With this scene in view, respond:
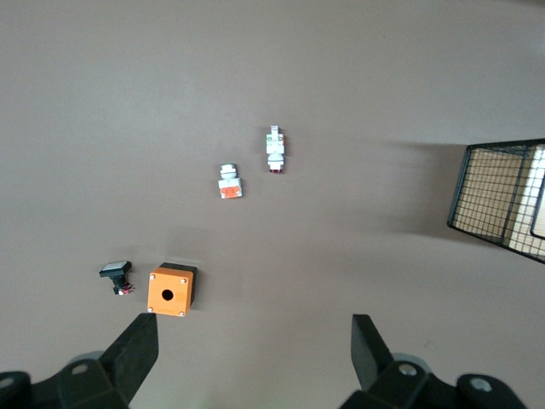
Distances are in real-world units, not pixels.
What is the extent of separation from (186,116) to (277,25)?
0.762 ft

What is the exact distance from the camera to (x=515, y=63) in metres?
0.589

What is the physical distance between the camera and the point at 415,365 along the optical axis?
0.353ft

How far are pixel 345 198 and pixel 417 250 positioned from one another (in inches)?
6.95

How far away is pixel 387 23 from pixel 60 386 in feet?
2.210

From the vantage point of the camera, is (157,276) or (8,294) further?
(8,294)

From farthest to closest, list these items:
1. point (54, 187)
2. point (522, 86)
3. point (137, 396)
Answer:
1. point (137, 396)
2. point (54, 187)
3. point (522, 86)

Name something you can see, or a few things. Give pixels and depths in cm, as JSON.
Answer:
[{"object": "red button", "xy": [275, 152], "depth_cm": 58.8}, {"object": "black push-button", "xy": [116, 273], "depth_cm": 63.6}]

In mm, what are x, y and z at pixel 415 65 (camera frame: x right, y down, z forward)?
(253, -259, 593)

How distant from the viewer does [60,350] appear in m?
0.695

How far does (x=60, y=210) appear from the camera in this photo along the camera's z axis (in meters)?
0.650

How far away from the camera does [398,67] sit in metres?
0.595

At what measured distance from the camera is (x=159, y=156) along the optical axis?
0.630 m

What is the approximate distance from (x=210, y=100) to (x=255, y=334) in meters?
0.470

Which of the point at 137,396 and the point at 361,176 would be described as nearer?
the point at 361,176

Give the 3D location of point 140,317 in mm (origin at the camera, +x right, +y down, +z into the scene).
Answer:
(-58, 47, 140)

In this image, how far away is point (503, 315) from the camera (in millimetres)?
656

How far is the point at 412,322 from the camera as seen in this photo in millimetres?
664
